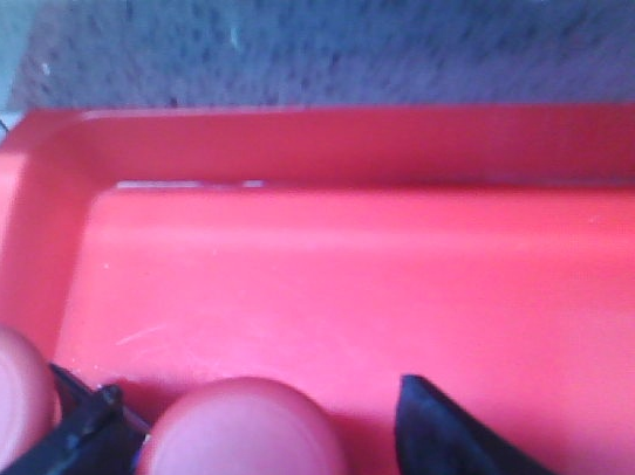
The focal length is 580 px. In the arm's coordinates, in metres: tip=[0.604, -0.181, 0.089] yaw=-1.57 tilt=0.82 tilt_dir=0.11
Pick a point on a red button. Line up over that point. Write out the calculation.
Red button: at (243, 469)
Going straight down, the gripper lands at: (271, 425)
Gap right in the picture ≈ -0.002 m
Gap up in the picture ≈ -0.011 m
Picture right, in the arm's axes = (cos(yaw), sin(yaw)) = (cos(-1.57), sin(-1.57)) = (0.001, -1.000)
Picture up, in the arm's axes = (-sin(yaw), cos(yaw)) = (1.000, 0.001)
Move = gap right × picture right + gap up × picture up = -0.002 × (0.001, -1.000) + (-0.011) × (1.000, 0.001) = (-0.011, 0.002) m
Target = tip + move = (0.604, -0.181) + (-0.011, 0.002) = (0.593, -0.179) m
Length of the move = √((-0.011)² + 0.002²) = 0.011 m
Lined up to begin with (within 0.02 m)? 0.011 < 0.02, so yes
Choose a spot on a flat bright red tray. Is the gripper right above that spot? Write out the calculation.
Flat bright red tray: at (354, 269)
Going straight down, the gripper lands at: (271, 425)
Gap right in the picture ≈ 0.023 m
Gap up in the picture ≈ 0.059 m
Picture right, in the arm's axes = (cos(yaw), sin(yaw)) = (cos(-1.57), sin(-1.57)) = (0.001, -1.000)
Picture up, in the arm's axes = (-sin(yaw), cos(yaw)) = (1.000, 0.001)
Move = gap right × picture right + gap up × picture up = 0.023 × (0.001, -1.000) + 0.059 × (1.000, 0.001) = (0.059, -0.023) m
Target = tip + move = (0.604, -0.181) + (0.059, -0.023) = (0.663, -0.204) m
Length of the move = √(0.059² + (-0.023)²) = 0.063 m
Lined up (within 0.02 m)? 0.063 ≥ 0.02, so no
